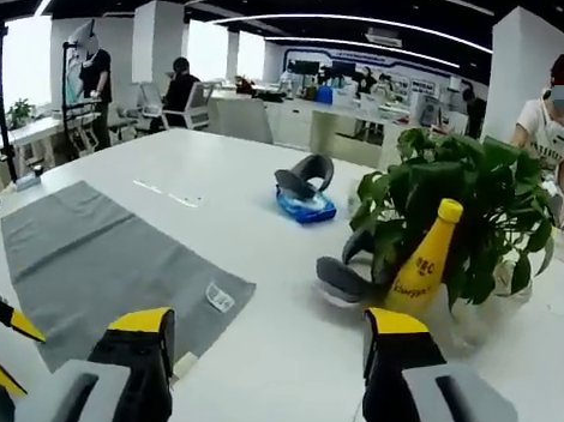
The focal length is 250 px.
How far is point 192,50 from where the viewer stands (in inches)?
182.04

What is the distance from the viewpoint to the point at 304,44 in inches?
218.36

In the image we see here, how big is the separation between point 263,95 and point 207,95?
0.696 meters

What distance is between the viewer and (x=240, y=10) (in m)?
4.233

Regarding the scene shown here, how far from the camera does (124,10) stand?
9.837 ft

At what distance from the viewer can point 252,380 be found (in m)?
0.259

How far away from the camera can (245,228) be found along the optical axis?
21.44 inches

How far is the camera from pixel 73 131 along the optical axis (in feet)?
5.779

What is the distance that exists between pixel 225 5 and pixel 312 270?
5722 millimetres

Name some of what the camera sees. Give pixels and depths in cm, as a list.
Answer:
- grey towel (109,273): 36.2 cm
- yellow bottle (425,261): 27.7 cm
- small white label (220,299): 36.9 cm
- potted plant (463,202): 25.7 cm

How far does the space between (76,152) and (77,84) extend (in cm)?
90.3

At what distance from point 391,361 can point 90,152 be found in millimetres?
2887

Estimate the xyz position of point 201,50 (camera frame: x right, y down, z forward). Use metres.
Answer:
(-1.811, -3.699, 4.787)

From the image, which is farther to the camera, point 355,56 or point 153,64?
point 355,56

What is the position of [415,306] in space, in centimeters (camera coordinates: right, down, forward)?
(18.4, 13.1, 29.5)

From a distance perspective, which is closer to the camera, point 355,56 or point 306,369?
point 306,369

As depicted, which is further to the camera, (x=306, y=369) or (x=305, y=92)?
(x=305, y=92)

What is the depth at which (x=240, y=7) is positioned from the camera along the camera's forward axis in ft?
13.363
